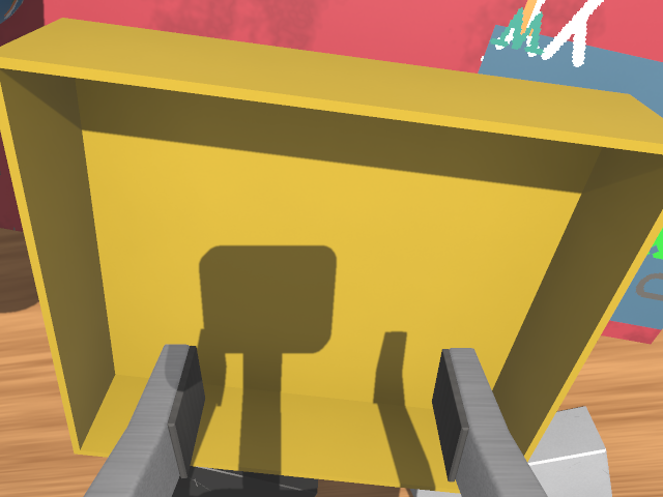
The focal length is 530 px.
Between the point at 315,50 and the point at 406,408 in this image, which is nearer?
the point at 315,50

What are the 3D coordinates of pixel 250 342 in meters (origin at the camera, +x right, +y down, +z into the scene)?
(-0.033, 0.038, 0.215)

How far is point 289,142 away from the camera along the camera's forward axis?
0.544ft

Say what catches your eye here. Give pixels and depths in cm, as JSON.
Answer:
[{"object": "tray", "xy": [319, 237], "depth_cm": 18.6}]

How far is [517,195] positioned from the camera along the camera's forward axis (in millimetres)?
175

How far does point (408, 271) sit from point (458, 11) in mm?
87

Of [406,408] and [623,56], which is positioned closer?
[623,56]

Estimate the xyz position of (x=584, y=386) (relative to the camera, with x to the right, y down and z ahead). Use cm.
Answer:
(10.8, 5.9, 23.1)

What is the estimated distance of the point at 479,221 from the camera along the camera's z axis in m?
0.181

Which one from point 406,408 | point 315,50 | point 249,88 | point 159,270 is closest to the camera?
point 249,88

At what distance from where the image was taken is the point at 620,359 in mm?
221

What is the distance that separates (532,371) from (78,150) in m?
0.171

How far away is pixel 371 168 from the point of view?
17.1 cm

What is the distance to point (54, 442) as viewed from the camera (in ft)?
0.853

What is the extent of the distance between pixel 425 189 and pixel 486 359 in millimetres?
84

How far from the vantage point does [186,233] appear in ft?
0.609

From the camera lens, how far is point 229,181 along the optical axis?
0.571 feet

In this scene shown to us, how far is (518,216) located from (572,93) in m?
0.044
